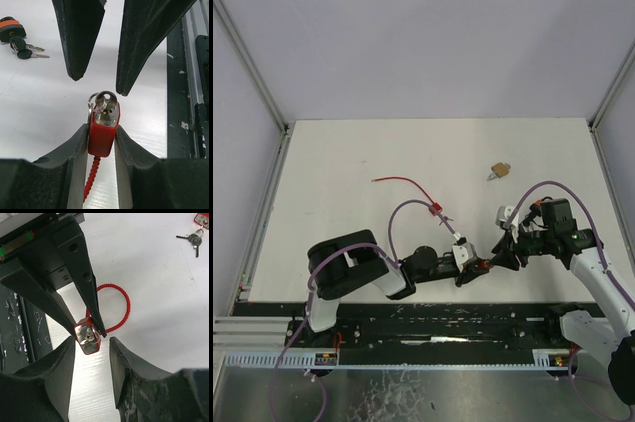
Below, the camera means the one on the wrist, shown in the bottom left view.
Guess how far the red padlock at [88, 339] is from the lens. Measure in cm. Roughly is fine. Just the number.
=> 16
